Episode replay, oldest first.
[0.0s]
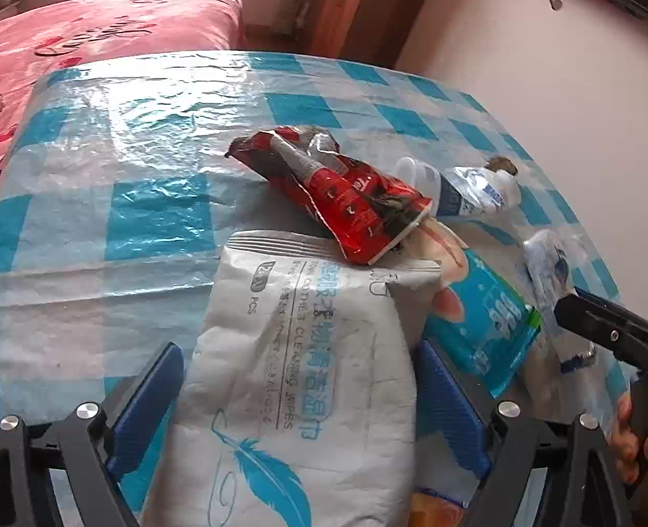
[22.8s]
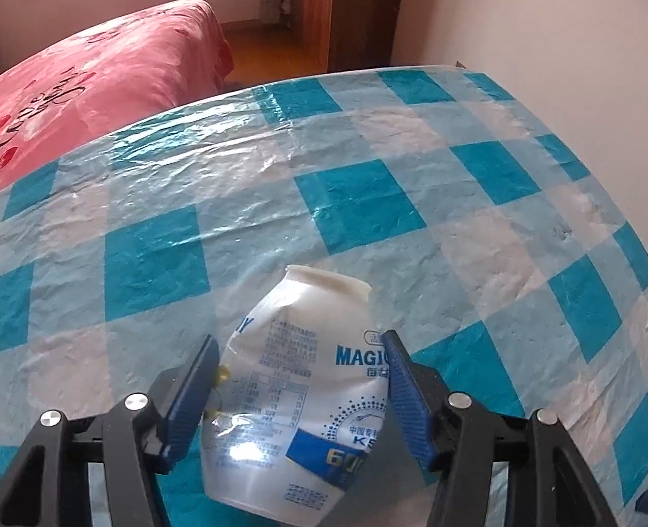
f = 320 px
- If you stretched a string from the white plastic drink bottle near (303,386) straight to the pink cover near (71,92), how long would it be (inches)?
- 27.8 inches
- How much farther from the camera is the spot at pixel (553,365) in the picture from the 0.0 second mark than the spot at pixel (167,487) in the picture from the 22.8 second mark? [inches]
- 2.8 inches
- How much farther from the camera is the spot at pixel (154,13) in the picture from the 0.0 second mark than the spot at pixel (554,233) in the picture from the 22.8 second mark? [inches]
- 16.8 inches
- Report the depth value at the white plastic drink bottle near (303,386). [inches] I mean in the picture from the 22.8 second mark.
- 3.9 inches
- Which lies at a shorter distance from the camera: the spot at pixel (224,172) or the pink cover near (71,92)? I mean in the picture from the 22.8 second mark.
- the spot at pixel (224,172)
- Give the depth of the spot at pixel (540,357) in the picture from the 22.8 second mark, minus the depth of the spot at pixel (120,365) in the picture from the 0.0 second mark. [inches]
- 1.0 inches
